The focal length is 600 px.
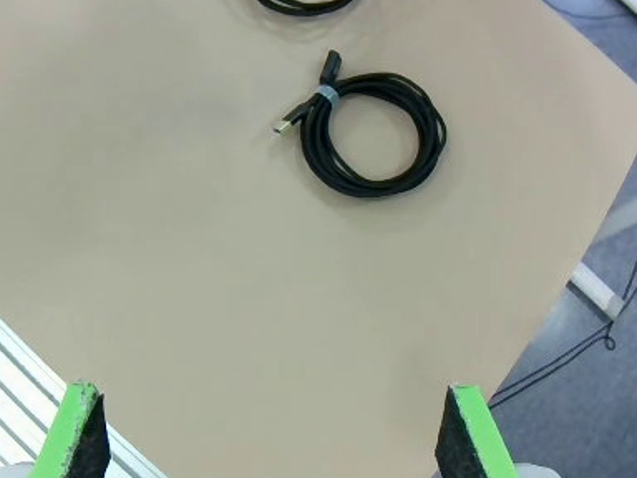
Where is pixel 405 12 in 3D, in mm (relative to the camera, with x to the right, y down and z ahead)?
(91, -226, 570)

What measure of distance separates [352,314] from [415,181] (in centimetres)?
12.4

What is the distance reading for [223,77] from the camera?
0.524 meters

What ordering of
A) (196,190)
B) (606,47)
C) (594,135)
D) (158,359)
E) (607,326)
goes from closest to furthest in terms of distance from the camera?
(158,359) → (196,190) → (594,135) → (607,326) → (606,47)

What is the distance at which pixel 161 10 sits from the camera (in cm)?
53.4

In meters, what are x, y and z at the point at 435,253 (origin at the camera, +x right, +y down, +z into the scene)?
(0.101, 0.012, 0.511)

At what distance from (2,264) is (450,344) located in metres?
0.383

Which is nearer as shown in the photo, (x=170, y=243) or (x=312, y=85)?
(x=170, y=243)

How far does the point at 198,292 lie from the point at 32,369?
0.245 meters

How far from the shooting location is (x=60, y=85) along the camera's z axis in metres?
0.501

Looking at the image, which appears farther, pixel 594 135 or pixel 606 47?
pixel 606 47

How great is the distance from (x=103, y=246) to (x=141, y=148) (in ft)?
0.300

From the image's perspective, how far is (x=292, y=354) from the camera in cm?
47.3

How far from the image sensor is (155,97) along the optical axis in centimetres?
51.0

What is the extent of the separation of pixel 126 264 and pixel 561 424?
134.3 centimetres

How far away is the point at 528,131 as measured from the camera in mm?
556

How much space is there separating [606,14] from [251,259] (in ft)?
6.057

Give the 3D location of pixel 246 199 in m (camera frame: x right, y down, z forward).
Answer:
(-0.060, -0.033, 0.498)

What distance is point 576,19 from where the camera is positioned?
176.0 centimetres

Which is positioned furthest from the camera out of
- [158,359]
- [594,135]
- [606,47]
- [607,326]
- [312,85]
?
[606,47]

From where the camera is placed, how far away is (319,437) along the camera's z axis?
45.9 cm

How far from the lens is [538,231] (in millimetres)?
531

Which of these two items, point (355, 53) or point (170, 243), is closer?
point (170, 243)
